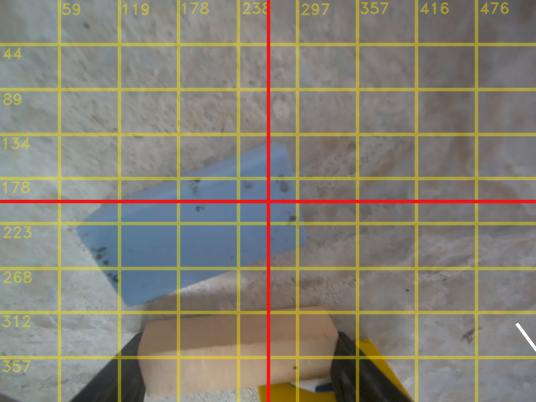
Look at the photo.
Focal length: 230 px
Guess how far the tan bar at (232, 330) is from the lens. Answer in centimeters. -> 8.4 cm
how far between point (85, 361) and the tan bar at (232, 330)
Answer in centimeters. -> 6.7 cm
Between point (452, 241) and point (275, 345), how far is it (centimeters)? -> 8.4 cm
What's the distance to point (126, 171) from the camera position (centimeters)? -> 6.5 cm
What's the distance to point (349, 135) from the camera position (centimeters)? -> 7.9 cm
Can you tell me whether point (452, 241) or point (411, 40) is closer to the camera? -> point (411, 40)
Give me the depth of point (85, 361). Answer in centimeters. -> 8.4 cm
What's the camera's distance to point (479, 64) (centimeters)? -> 8.2 cm
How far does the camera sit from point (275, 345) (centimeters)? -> 8.3 cm
